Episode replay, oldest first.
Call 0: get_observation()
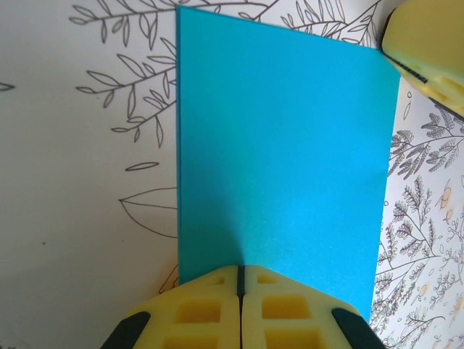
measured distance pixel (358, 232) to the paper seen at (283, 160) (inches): 2.4
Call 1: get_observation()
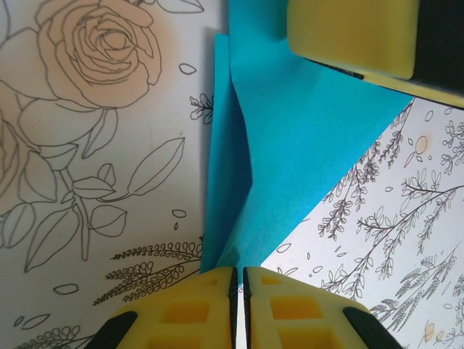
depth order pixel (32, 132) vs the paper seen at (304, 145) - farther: paper seen at (304, 145)
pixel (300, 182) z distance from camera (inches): 4.0
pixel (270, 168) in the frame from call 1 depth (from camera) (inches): 3.7
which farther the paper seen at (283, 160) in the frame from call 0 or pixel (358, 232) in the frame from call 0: pixel (358, 232) in the frame from call 0
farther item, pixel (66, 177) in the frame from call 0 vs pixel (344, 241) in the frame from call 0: pixel (344, 241) in the frame from call 0
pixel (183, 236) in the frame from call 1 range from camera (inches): 3.4
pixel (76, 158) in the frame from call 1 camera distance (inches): 2.7
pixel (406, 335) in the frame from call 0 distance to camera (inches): 7.7
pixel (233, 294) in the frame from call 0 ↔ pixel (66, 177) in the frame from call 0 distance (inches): 1.9
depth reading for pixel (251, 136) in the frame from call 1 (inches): 3.4
